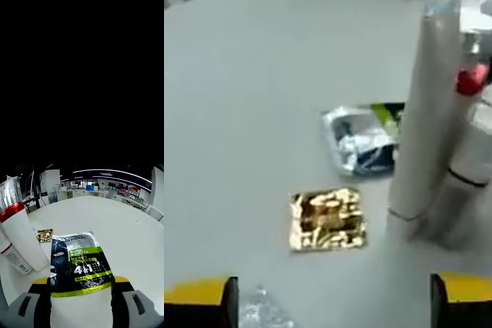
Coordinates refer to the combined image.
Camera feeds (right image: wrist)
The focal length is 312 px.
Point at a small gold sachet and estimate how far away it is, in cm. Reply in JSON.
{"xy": [327, 220], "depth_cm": 26.0}
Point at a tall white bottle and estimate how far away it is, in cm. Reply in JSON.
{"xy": [426, 116], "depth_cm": 15.7}
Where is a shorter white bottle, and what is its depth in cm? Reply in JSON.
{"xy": [476, 144], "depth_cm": 16.5}
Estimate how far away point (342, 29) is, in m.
0.611
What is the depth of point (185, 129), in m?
0.364
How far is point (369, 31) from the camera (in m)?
0.602
